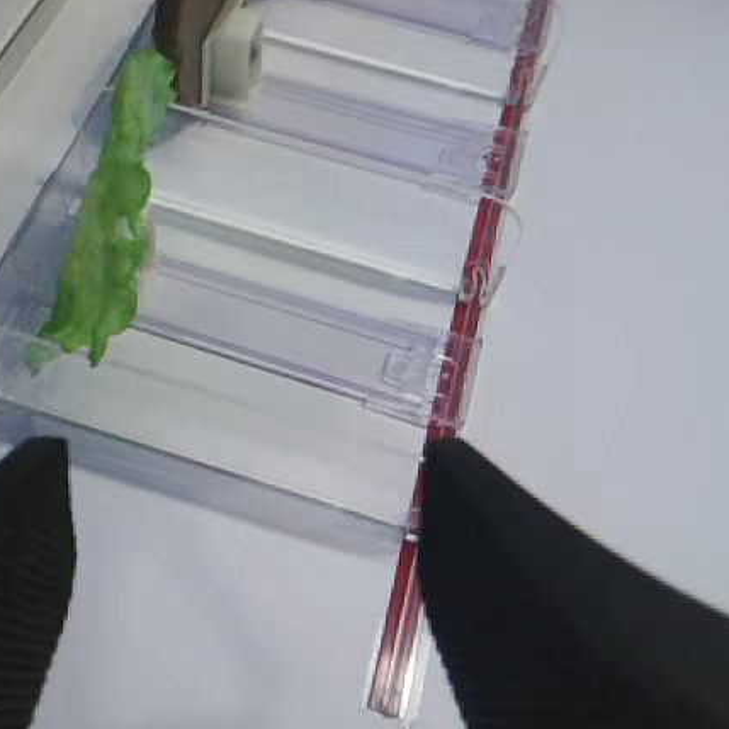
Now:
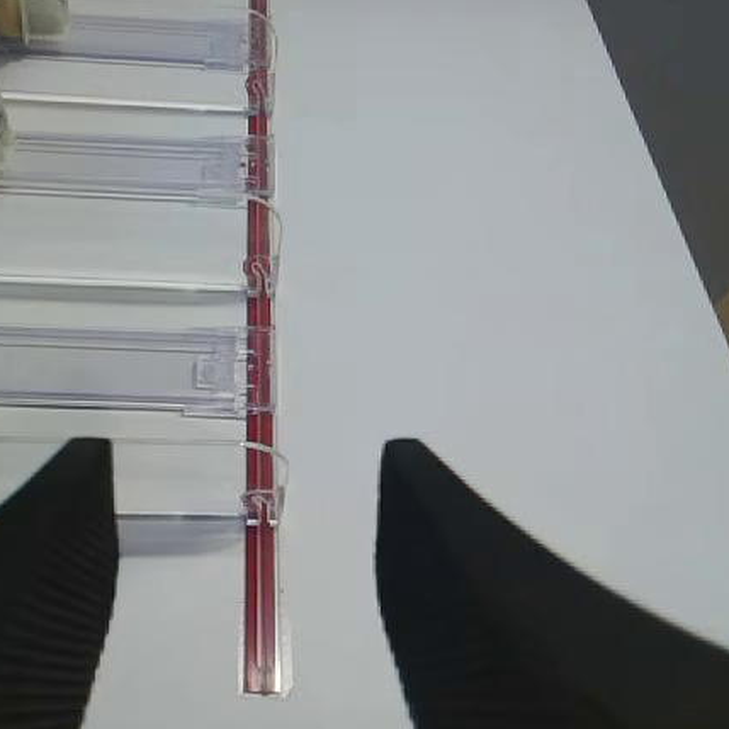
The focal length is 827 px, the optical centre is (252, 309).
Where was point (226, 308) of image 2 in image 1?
[433, 307]
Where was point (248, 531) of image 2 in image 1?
[406, 545]
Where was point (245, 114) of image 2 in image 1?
[501, 102]
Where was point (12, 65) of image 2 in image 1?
[276, 0]
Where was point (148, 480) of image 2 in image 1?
[314, 461]
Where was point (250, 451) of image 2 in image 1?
[424, 463]
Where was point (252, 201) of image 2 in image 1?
[486, 199]
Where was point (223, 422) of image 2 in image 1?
[403, 425]
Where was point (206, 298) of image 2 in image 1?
[414, 290]
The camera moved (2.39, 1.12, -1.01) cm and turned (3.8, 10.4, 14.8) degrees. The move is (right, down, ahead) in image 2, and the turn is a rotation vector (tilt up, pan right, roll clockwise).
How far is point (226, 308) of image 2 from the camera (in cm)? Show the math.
Match in image 1: (433, 307)
Lens distortion: small
Corrected for the turn = (433, 307) rotated by (-3.8, -10.4, -14.8) degrees = (282, 335)
Parallax in x = 282 - 226 = 56 px
Pixels from centre = 282 - 252 = 30 px
Depth = (focal length × move right - pixels from centre × move ahead) / parallax = (827 × 2.39 - 30 × (-1.01)) / 56 = (1976.53 - (-30.3)) / 56 = 2006.83 / 56 = 35.8 cm
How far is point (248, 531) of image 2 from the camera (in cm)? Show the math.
Match in image 1: (406, 545)
Lens distortion: small
Corrected for the turn = (406, 545) rotated by (-3.8, -10.4, -14.8) degrees = (319, 570)
Parallax in x = 319 - 248 = 71 px
Pixels from centre = 319 - 252 = 67 px
Depth = (focal length × move right - pixels from centre × move ahead) / parallax = (827 × 2.39 - 67 × (-1.01)) / 71 = (1976.53 - (-67.67)) / 71 = 2044.2 / 71 = 28.8 cm
